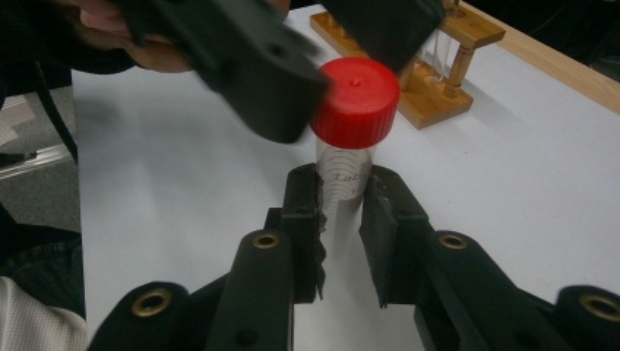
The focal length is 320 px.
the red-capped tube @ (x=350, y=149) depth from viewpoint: 2.9 inches
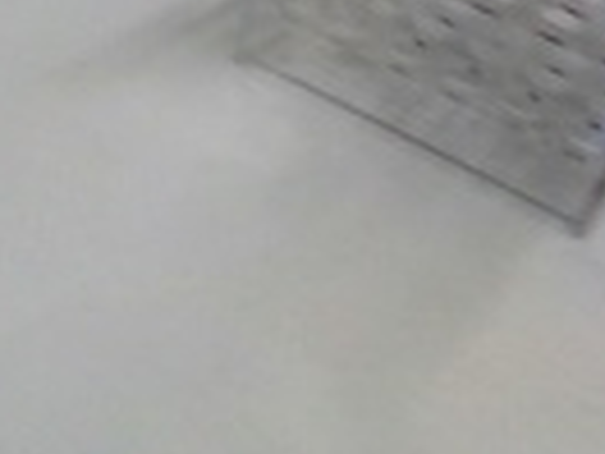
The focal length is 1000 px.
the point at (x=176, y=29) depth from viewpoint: 16.6 inches
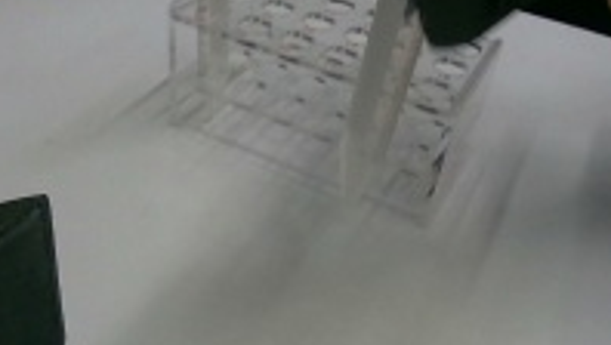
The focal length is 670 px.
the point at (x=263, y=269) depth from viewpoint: 12.0 inches
